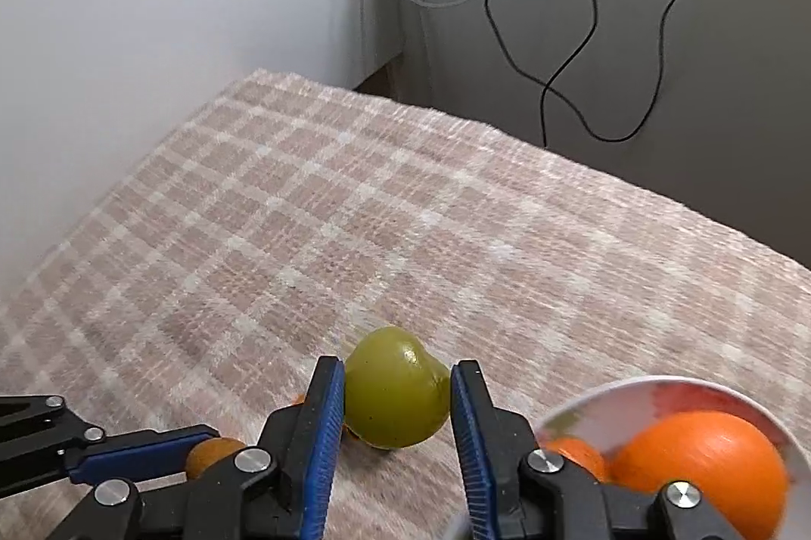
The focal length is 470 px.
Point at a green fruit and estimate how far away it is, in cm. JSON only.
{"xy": [395, 383], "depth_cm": 11.8}
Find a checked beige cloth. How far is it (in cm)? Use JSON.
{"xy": [306, 215], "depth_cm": 29.3}
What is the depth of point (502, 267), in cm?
25.3
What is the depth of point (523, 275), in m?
0.25
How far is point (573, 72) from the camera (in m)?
0.51
